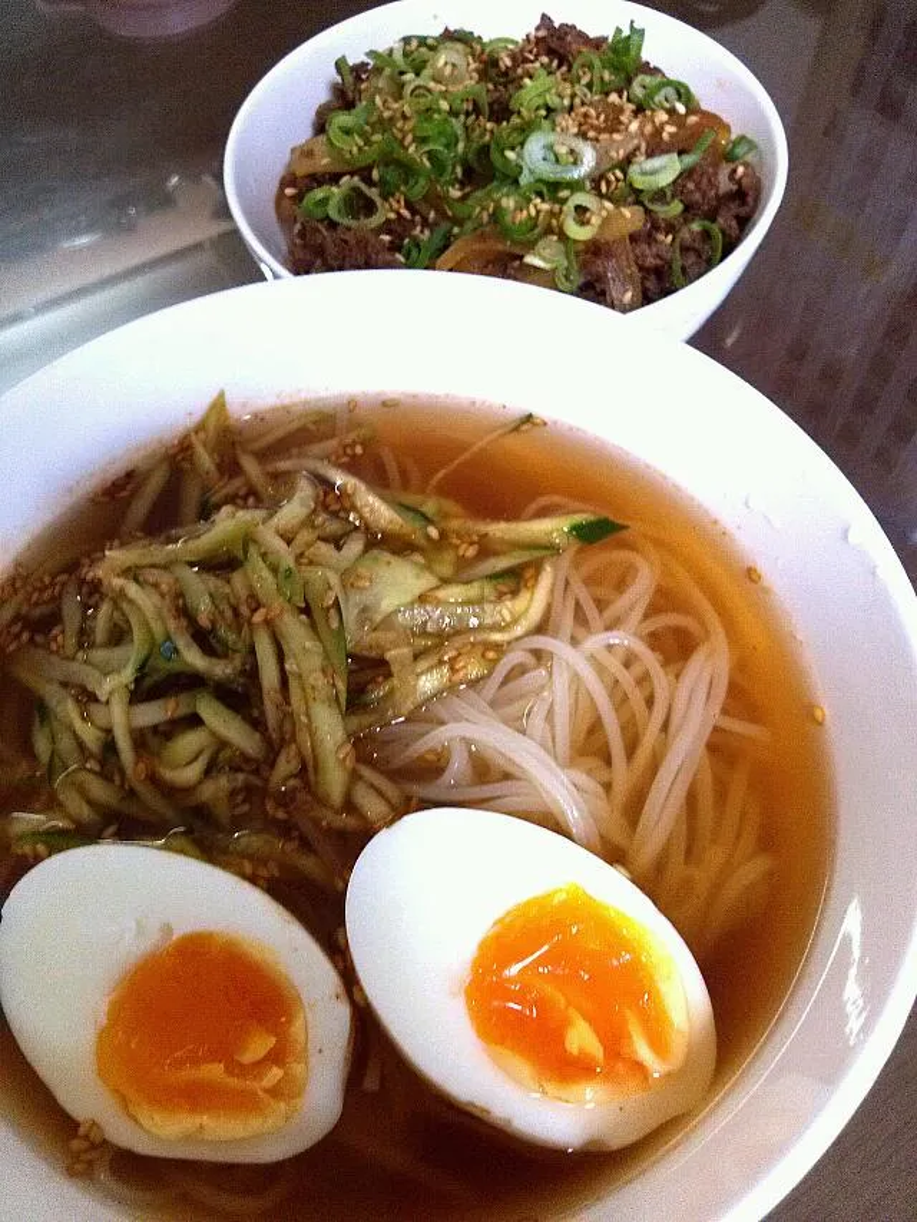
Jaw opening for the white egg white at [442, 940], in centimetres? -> Roughly 3.8 cm
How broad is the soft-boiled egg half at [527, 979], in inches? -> Roughly 1.5 in
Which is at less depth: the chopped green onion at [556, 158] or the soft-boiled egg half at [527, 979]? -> The soft-boiled egg half
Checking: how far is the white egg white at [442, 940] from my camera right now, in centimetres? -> Roughly 19.6 cm
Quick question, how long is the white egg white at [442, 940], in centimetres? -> Roughly 5.5 cm
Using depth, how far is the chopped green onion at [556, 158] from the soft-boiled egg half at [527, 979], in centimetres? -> Roughly 14.6 cm
